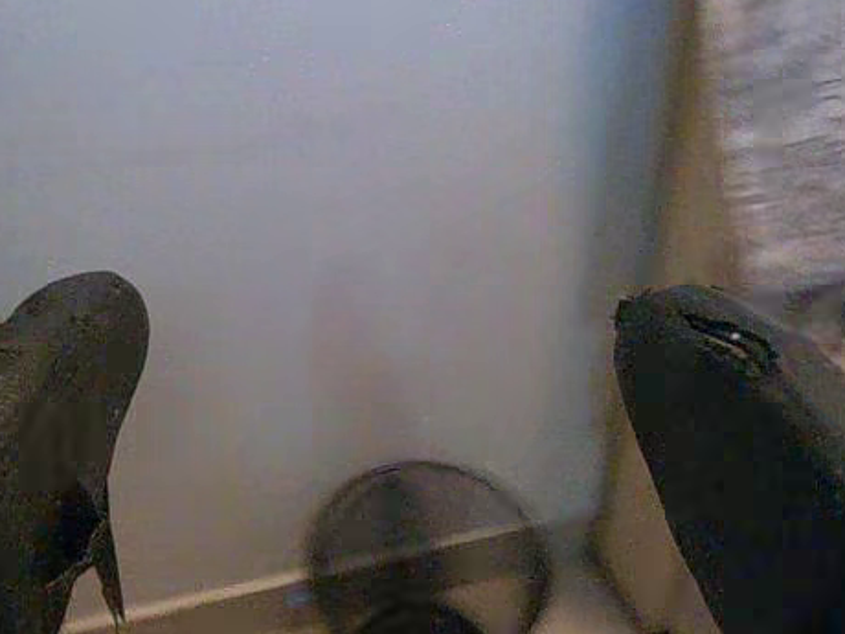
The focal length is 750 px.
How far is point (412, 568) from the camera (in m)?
0.938
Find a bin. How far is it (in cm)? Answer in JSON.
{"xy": [432, 577], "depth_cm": 94.6}
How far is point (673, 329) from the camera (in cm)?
8.4
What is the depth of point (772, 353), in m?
0.073
